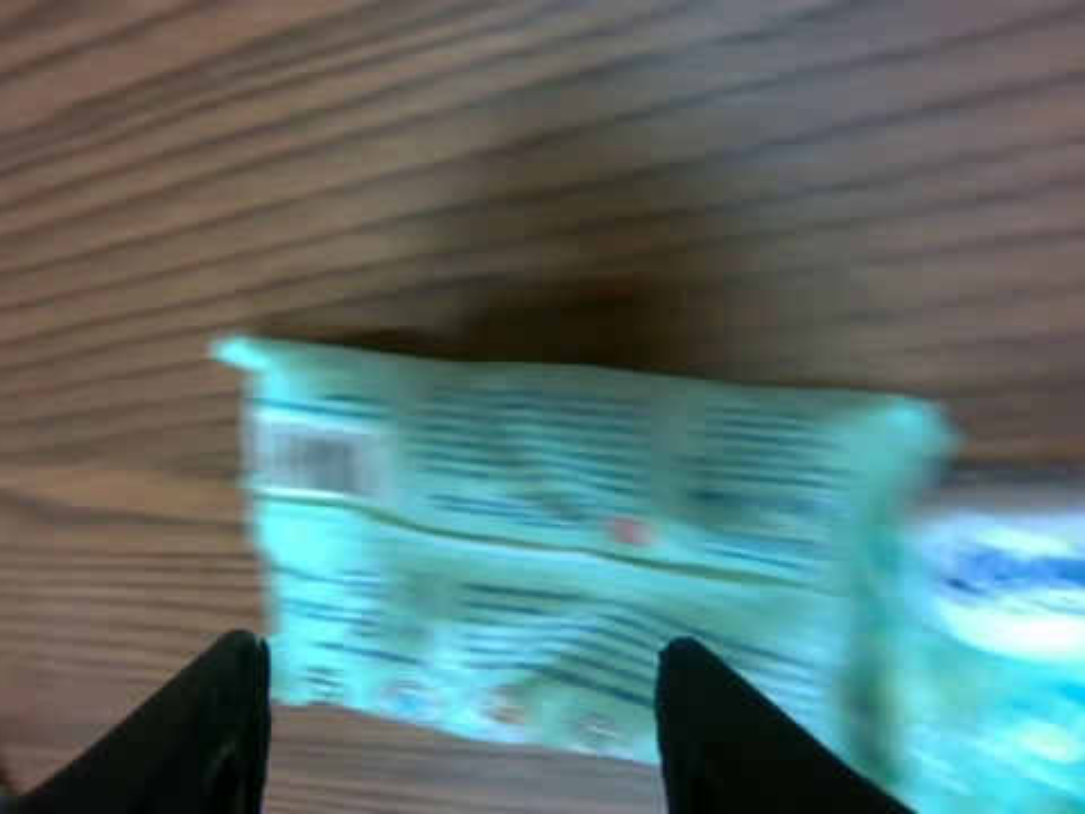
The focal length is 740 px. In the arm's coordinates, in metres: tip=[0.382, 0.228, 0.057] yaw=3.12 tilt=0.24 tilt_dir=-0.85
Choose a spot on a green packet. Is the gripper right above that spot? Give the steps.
Green packet: pixel (530, 518)
Going straight down, the gripper lands at: (518, 541)
Error right in the image ≈ 0.002 m
Error up in the image ≈ 0.005 m
Image right, in the arm's axes = (cos(yaw), sin(yaw)) = (cos(3.12), sin(3.12)) = (-1.000, 0.022)
Image up, in the arm's axes = (-sin(yaw), cos(yaw)) = (-0.022, -1.000)
Move = error right × image right + error up × image up = 0.002 × (-1.000, 0.022) + 0.005 × (-0.022, -1.000) = (-0.002, -0.005) m
New position = tip + move = (0.382, 0.228) + (-0.002, -0.005) = (0.380, 0.223) m
Length of the move = √((-0.002)² + (-0.005)²) = 0.005 m
Lined up (within 0.02 m)? 0.005 < 0.02, so yes
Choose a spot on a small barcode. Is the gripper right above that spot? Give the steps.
Small barcode: pixel (315, 460)
Going straight down, the gripper lands at: (518, 541)
Error right in the image ≈ -0.039 m
Error up in the image ≈ 0.012 m
Image right, in the arm's axes = (cos(yaw), sin(yaw)) = (cos(3.12), sin(3.12)) = (-1.000, 0.022)
Image up, in the arm's axes = (-sin(yaw), cos(yaw)) = (-0.022, -1.000)
Move = error right × image right + error up × image up = -0.039 × (-1.000, 0.022) + 0.012 × (-0.022, -1.000) = (0.039, -0.013) m
New position = tip + move = (0.382, 0.228) + (0.039, -0.013) = (0.421, 0.215) m
Length of the move = √(0.039² + (-0.013)²) = 0.041 m
Lined up (within 0.02 m)? 0.041 ≥ 0.02, so no
